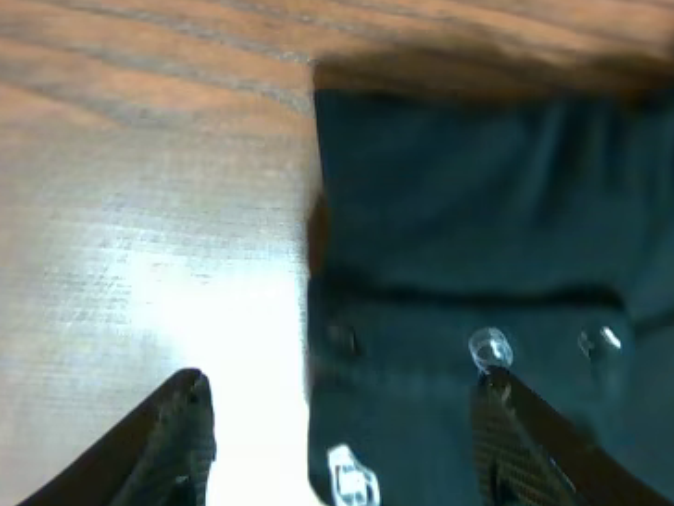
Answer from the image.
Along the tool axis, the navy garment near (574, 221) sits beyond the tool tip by 10.3 centimetres.
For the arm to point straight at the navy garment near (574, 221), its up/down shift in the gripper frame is 2.5 centimetres down.
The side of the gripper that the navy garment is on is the right.
